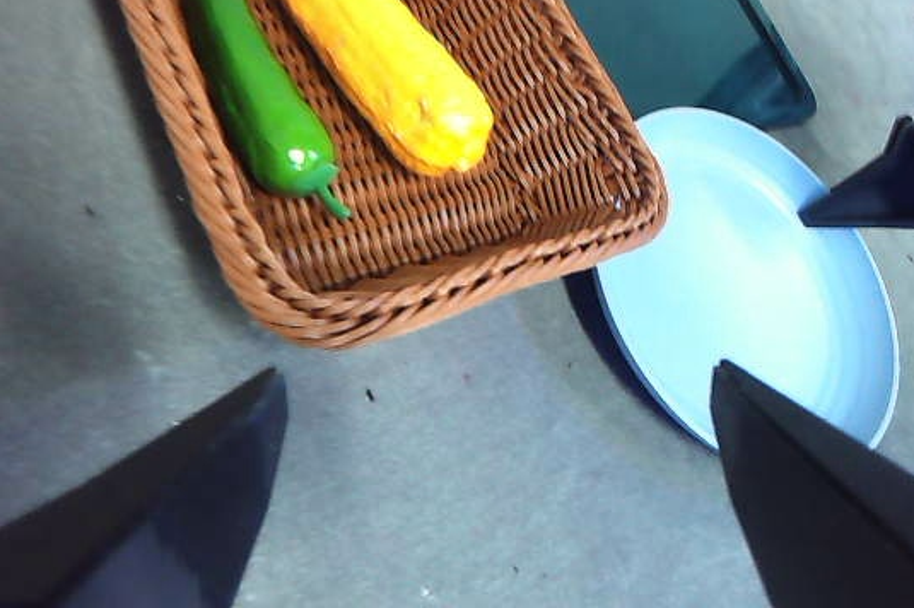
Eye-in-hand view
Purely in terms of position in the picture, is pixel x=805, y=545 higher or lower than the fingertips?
lower

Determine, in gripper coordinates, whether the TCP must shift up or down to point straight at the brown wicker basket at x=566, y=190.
down

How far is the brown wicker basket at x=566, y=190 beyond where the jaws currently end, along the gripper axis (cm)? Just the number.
23.7

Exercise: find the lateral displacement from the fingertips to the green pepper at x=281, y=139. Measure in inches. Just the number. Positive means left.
3.3

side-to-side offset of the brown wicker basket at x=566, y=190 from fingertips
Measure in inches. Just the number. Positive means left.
-1.2

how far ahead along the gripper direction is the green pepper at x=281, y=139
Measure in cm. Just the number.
17.6

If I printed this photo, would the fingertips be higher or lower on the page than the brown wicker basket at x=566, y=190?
lower

